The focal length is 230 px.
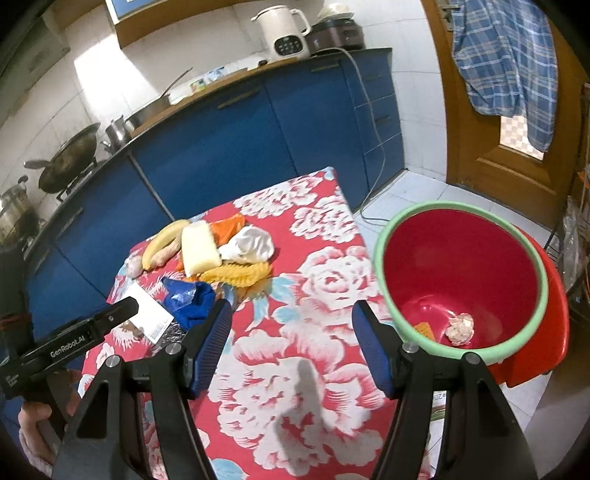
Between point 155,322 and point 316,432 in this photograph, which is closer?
point 316,432

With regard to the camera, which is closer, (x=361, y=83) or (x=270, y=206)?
(x=270, y=206)

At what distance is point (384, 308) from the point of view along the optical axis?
0.669 feet

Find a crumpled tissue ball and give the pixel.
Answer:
[459,326]

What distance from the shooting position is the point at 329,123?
2.670ft

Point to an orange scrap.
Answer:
(424,328)

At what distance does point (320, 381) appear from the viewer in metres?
0.174

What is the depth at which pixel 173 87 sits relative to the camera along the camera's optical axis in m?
0.792

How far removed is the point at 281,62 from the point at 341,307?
2.503ft

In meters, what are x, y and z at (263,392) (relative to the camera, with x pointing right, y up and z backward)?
(-0.028, -0.140, -0.180)

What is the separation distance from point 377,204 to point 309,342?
3.555 ft

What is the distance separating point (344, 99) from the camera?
800 mm

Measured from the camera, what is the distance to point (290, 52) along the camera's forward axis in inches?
26.56

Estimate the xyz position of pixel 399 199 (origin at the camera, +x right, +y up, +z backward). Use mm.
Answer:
(575, 241, -1117)

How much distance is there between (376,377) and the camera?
0.242 ft

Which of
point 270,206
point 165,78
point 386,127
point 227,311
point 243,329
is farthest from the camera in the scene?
point 386,127

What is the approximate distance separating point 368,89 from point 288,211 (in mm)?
892

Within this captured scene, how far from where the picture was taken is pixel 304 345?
205 mm
